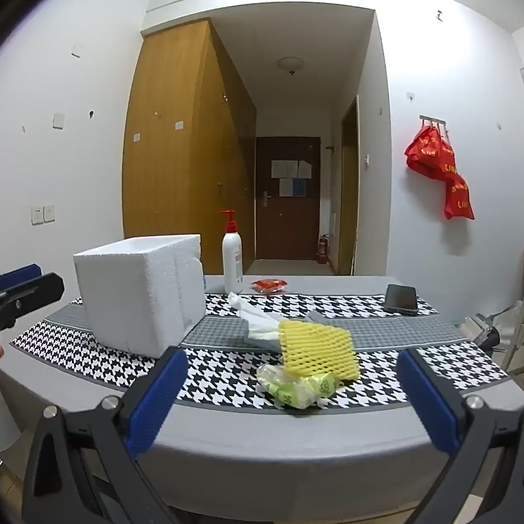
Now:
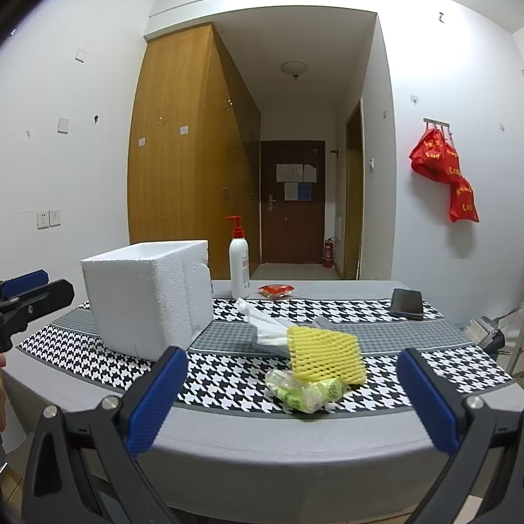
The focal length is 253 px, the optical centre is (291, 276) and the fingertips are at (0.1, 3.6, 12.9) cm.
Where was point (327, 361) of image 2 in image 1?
[319, 356]
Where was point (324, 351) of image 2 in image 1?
[316, 346]
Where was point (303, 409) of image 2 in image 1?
[295, 404]
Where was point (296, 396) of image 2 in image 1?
[287, 392]
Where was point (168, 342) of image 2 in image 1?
[160, 337]
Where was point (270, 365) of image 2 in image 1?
[262, 360]
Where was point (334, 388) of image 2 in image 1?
[326, 383]
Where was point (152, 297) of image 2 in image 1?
[143, 291]
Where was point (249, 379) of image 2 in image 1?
[241, 374]
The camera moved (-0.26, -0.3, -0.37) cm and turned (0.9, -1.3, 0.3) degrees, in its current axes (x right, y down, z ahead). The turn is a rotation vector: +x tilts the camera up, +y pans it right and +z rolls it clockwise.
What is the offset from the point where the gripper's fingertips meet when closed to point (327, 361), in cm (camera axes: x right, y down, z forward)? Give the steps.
In image 1: (319, 356)
Lens distortion: small
Corrected for the turn = (319, 356) rotated by (-0.9, 1.3, -0.3) degrees = (325, 360)
Parallax in x = 325 - 327 = -2 px, too small to triangulate
Depth ≈ 28.3 cm
Right of the camera ≈ 4.2 cm
Down from the camera ≈ 10.0 cm
From the fingertips = (right, down, depth) - fingertips = (4.2, 10.0, 28.3) - (0.1, 3.6, 12.9) = (4.1, 6.4, 15.4) cm
Would closing now pinch that exact spot? no
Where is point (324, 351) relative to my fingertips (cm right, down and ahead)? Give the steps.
In image 1: (316, 346)
Lens distortion: small
Corrected for the turn = (316, 346) rotated by (-0.9, 1.3, -0.3) degrees = (322, 350)
Parallax in x = 322 - 324 = -2 px, too small to triangulate
Depth ≈ 29.0 cm
Right of the camera ≈ 3.9 cm
Down from the camera ≈ 9.0 cm
From the fingertips = (right, down, depth) - fingertips = (3.9, 9.0, 29.0) - (0.1, 3.6, 12.9) = (3.8, 5.4, 16.1) cm
Would closing now pinch that exact spot? no
